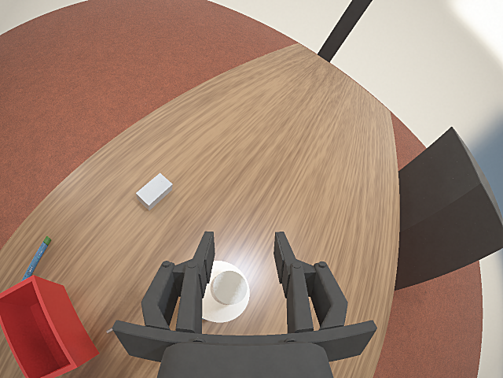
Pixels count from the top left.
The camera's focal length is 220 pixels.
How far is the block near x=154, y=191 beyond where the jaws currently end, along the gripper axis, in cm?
16.0 cm
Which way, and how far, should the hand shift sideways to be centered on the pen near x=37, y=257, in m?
0.297 m to the left
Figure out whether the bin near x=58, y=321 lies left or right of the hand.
left
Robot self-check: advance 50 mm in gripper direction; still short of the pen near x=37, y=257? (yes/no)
no
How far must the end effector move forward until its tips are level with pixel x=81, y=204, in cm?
11.7 cm
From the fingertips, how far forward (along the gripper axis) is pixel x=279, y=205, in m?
0.239 m
